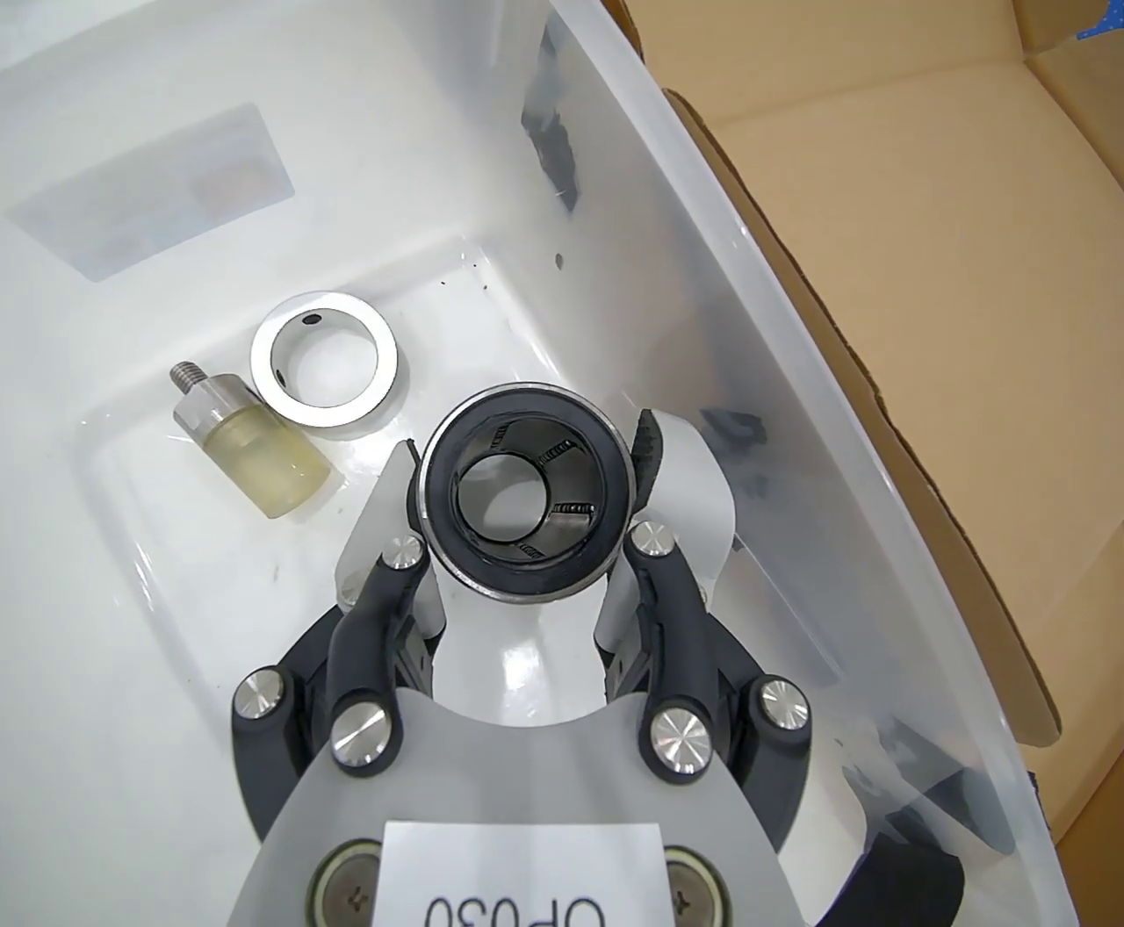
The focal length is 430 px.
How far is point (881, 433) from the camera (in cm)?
8.2
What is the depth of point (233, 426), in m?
0.136
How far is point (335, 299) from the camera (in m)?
0.157
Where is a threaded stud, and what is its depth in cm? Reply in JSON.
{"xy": [251, 447], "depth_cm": 13.7}
